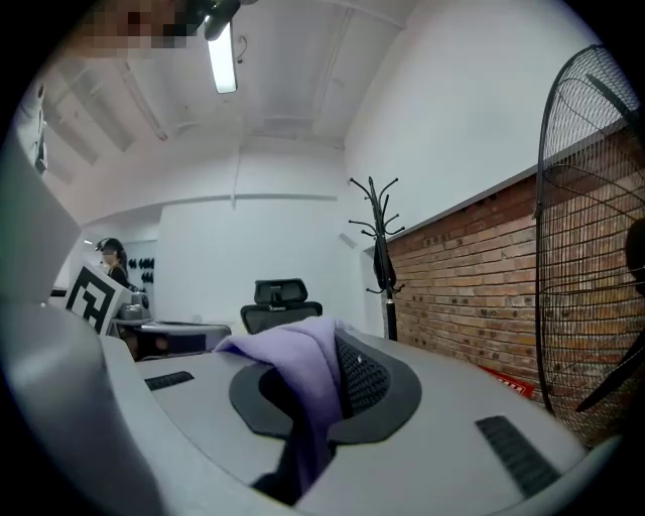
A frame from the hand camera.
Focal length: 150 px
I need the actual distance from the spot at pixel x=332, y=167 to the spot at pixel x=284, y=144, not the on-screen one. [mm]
approximately 775 mm
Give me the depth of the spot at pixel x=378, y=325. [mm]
approximately 1533 mm
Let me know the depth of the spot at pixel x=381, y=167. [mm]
approximately 1207 mm
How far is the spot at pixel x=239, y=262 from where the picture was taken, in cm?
approximately 150.5 cm
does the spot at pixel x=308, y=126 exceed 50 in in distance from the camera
yes
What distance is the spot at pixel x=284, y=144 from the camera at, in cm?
approximately 185.5 cm
